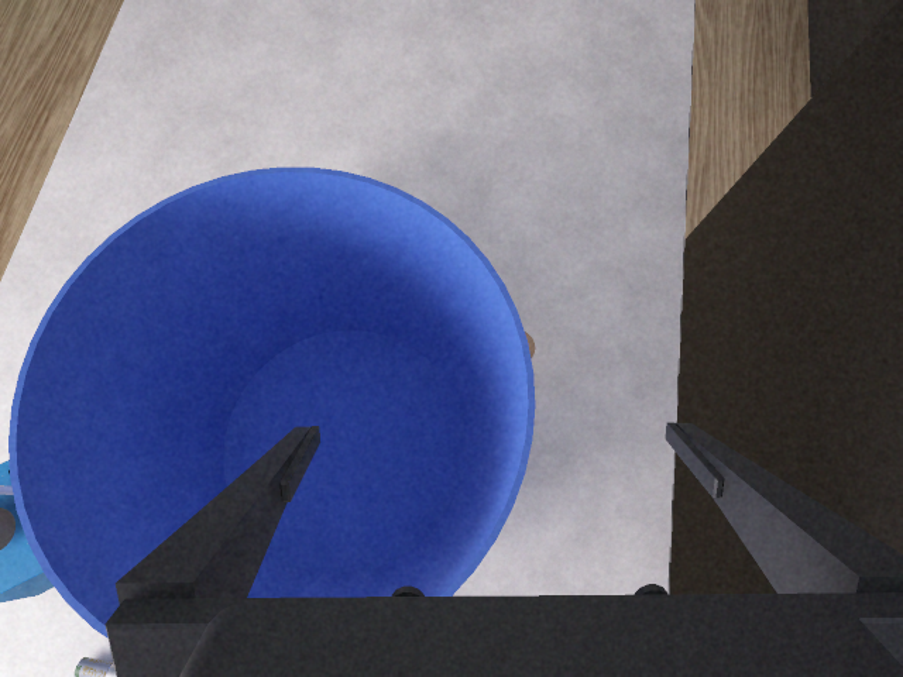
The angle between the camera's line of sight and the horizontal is 72°.
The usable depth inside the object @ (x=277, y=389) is 218 mm.
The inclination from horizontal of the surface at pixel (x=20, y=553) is 0°.
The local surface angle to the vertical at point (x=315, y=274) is 6°.
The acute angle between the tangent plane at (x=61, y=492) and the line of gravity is 1°.
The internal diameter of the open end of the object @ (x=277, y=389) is 245 mm.
